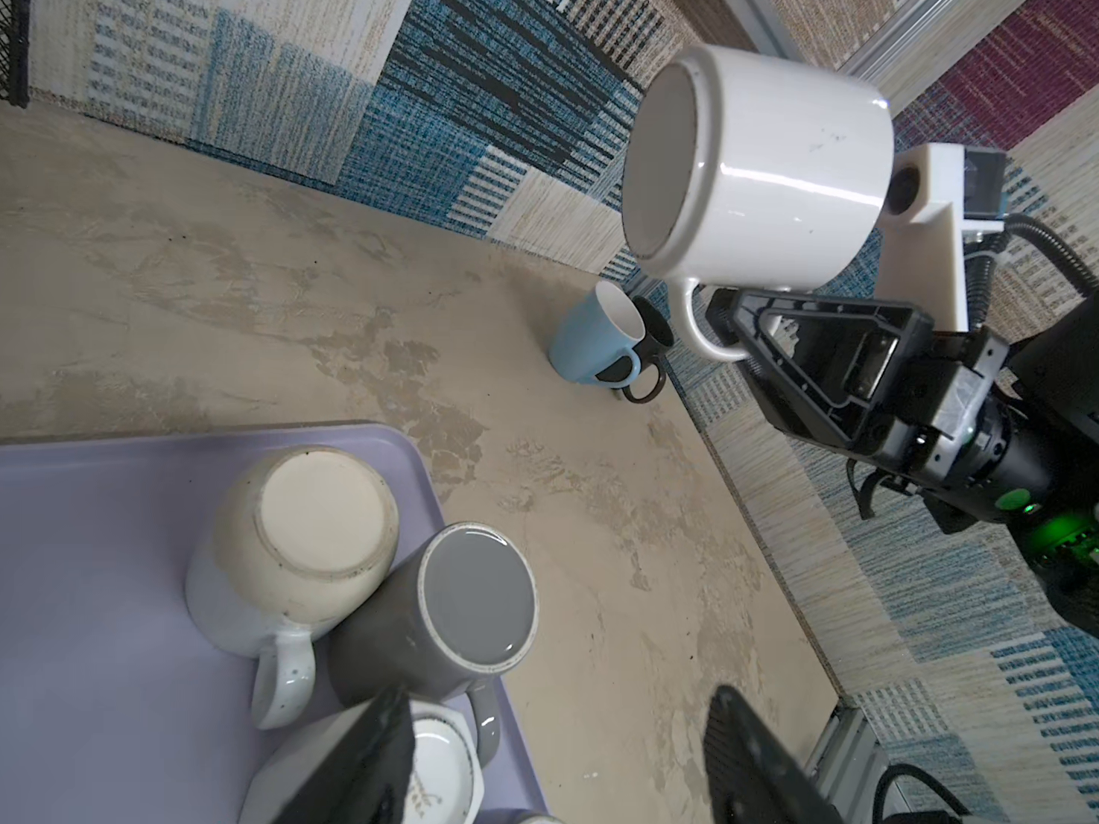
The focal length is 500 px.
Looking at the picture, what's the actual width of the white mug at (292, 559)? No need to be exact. Approximately 76 mm.
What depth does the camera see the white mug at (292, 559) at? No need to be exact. The white mug at (292, 559) sits about 231 mm away.
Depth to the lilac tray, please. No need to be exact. It's 222 mm away.
